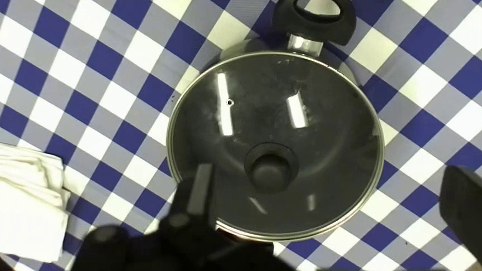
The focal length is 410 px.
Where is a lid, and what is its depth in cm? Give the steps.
Pixel: (328, 144)
Edge pixels: (208, 69), (346, 221)
Span in the image = sqrt((346 - 208)^2 + (221 - 69)^2) = 205 px
Real span ≈ 24.5 cm
Depth = focal length * real span / span in the image = 410 * 24.5 / 205 = 49.0 cm
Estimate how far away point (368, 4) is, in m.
0.486
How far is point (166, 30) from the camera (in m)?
0.528
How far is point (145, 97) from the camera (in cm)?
57.4
